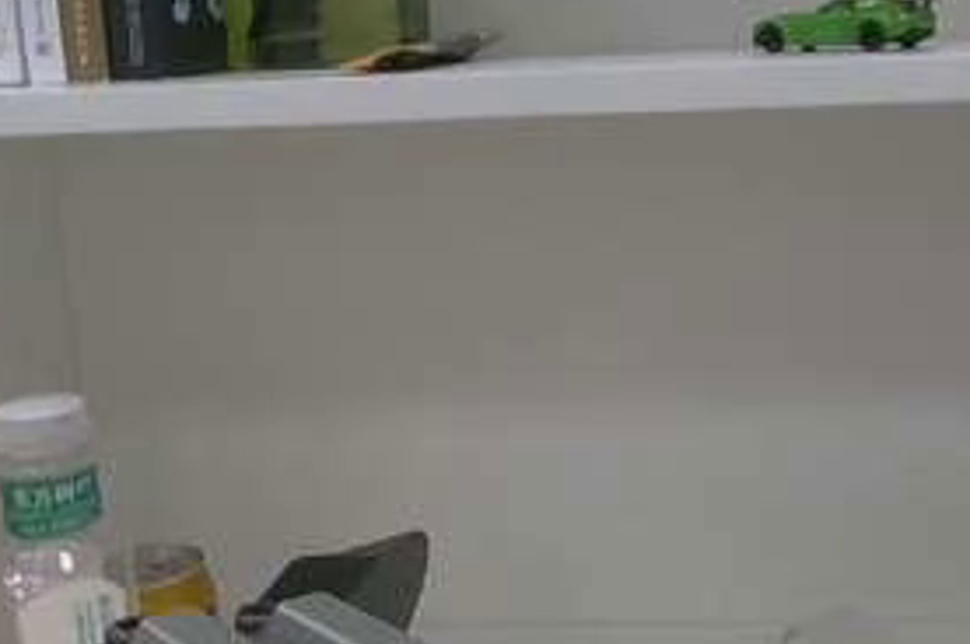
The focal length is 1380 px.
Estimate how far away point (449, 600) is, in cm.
83.9
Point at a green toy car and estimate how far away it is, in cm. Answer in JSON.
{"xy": [849, 26], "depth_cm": 58.7}
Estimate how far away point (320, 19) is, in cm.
66.1
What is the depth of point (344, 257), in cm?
80.9
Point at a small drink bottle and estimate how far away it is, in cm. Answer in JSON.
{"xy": [54, 610], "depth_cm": 60.5}
